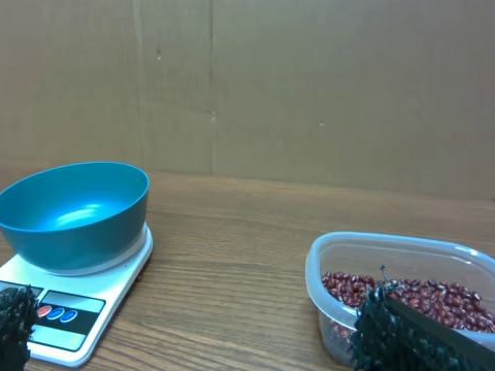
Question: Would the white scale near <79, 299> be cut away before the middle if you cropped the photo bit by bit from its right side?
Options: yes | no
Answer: no

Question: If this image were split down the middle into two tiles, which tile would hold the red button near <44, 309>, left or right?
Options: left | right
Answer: left

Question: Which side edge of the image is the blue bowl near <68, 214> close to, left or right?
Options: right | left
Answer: left

